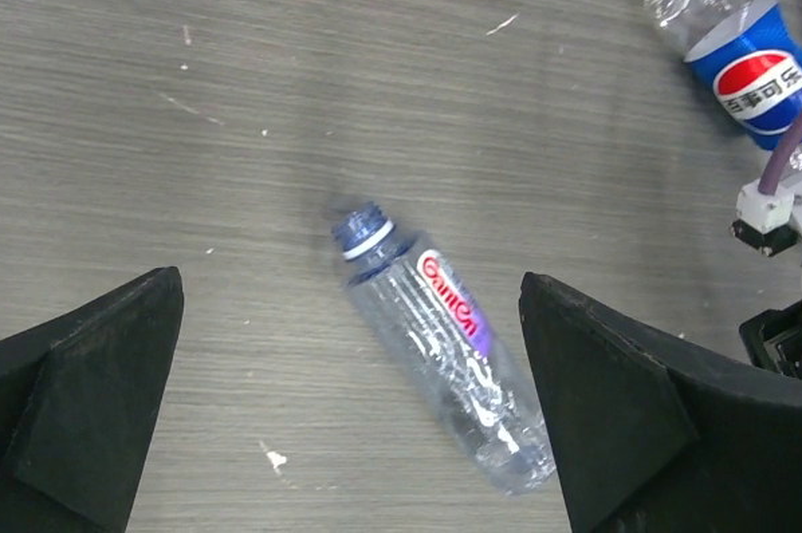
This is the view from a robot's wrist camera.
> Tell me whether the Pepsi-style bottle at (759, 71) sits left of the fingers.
No
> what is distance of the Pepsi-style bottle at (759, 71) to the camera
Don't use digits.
Thirty-three centimetres
